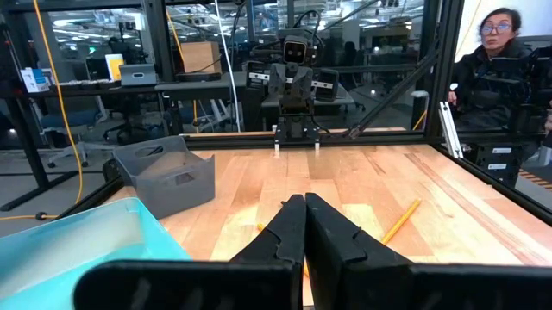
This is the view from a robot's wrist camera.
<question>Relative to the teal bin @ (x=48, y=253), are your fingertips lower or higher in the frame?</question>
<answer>higher</answer>
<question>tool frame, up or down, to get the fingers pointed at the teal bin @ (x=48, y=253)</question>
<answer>down</answer>
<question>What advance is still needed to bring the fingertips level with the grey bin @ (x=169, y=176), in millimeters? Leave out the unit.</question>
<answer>302</answer>
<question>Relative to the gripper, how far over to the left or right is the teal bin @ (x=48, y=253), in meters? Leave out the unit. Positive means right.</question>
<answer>-0.292</answer>
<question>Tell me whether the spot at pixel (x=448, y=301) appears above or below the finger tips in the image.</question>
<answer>below</answer>
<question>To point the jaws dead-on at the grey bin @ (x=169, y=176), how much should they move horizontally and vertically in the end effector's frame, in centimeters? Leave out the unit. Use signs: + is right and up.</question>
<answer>-18.1, -11.9</answer>
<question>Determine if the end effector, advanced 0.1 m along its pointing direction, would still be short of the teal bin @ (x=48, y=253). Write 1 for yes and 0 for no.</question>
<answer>1</answer>
